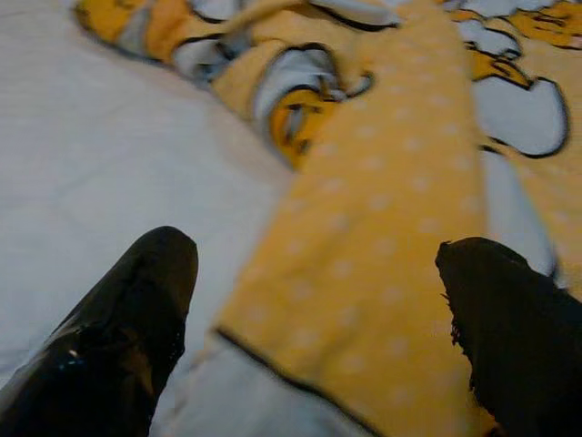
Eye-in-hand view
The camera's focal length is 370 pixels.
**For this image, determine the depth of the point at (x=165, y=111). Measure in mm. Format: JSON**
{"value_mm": 361}

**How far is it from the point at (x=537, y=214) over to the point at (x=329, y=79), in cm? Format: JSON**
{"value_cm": 17.7}

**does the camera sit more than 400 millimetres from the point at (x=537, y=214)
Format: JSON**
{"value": false}

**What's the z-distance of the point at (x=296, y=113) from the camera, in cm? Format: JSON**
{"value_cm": 26.9}

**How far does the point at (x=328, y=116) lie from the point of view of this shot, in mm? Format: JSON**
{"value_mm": 257}

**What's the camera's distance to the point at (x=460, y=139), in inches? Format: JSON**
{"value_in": 8.8}

